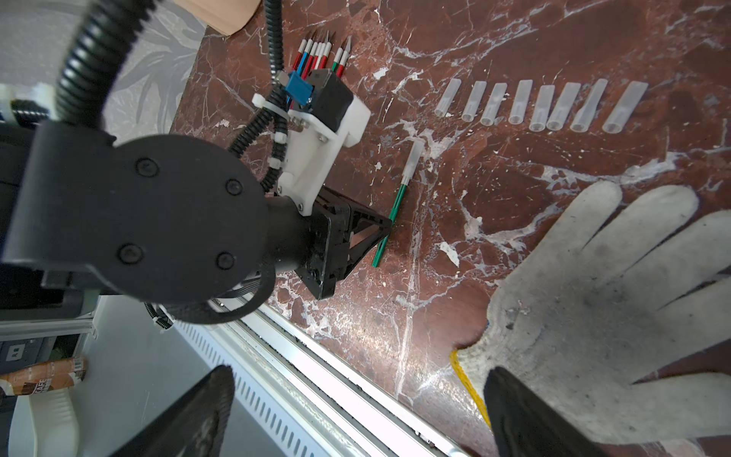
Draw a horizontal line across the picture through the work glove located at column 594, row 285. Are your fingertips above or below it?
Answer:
below
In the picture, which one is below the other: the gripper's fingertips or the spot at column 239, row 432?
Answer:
the spot at column 239, row 432
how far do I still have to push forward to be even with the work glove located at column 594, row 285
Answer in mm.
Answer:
about 101 millimetres
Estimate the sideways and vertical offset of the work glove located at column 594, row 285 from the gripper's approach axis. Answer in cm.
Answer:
18.6 centimetres to the right; 3.8 centimetres down
